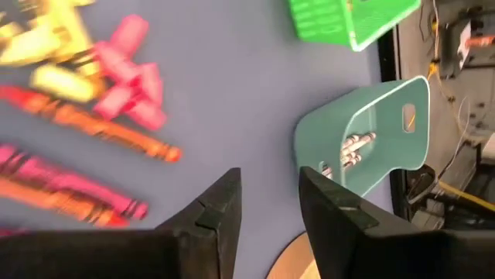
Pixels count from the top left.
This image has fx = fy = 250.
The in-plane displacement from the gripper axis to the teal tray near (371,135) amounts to 0.139m right and 0.046m down.
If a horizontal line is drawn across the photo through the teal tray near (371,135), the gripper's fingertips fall below it.
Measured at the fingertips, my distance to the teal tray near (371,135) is 0.237m.
